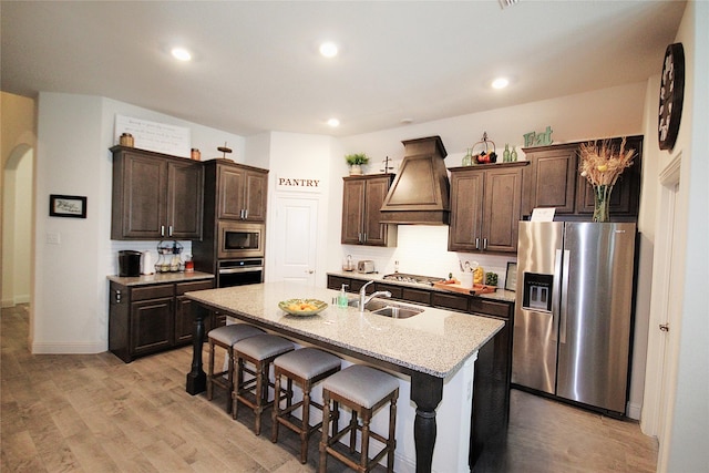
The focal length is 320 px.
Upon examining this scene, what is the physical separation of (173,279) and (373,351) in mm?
3129

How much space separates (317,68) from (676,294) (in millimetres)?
3056

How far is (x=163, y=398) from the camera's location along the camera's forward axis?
2.83 m

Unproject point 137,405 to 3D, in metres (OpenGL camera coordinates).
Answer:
(-1.81, -1.42, -2.69)

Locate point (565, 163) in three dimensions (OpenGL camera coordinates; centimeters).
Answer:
(208, 72, -317)

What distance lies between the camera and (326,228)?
5070 millimetres

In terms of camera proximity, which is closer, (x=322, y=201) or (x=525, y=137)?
(x=525, y=137)

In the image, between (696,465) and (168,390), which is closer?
(696,465)

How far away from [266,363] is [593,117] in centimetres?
391

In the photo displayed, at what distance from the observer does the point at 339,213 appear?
5.12 meters

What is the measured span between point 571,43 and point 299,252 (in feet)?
13.0

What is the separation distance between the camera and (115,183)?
385 centimetres

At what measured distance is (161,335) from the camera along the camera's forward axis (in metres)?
3.77

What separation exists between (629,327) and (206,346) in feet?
14.8

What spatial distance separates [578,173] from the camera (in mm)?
3100

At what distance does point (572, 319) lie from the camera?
2.92 metres

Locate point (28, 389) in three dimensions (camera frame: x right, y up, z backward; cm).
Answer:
(-293, -137, -289)

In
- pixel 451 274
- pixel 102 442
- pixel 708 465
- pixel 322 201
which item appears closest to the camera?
pixel 708 465

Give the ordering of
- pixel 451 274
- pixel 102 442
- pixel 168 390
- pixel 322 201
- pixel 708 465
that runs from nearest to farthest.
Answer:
pixel 708 465, pixel 102 442, pixel 168 390, pixel 451 274, pixel 322 201

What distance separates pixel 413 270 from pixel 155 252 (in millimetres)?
3522

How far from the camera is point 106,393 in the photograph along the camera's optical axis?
9.41 ft

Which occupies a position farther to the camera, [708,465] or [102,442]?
[102,442]

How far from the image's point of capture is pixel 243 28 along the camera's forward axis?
238 centimetres
